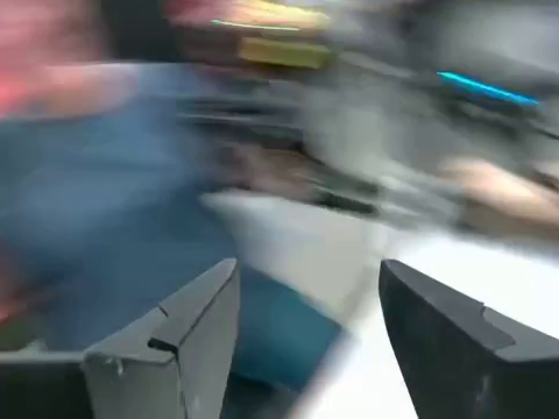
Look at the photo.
How far does the point at <224, 332> lie from the point of view of this shot, in centimeters? Roughly is fine.
8
Which is closest to the camera between the point at <117, 362> and the point at <452, 326>?
point at <117, 362>
how far between the point at <544, 239> and the point at <514, 332>
(in centimeters) Roughly is fine.
62
So is the point at <148, 345> further from the camera than 3 centimeters, would you say? (yes/no)
Yes.
Tell me whether the point at <514, 332> is closer to the camera than the point at <544, 239>. (yes/no)
Yes.
How far off is the point at <151, 380> from whoever took this picture, in centimeters? Roughly is fine.
5
Straight-line distance, the point at <117, 362> to the point at <224, 332>, in centimeters? Roughly is fine.
5
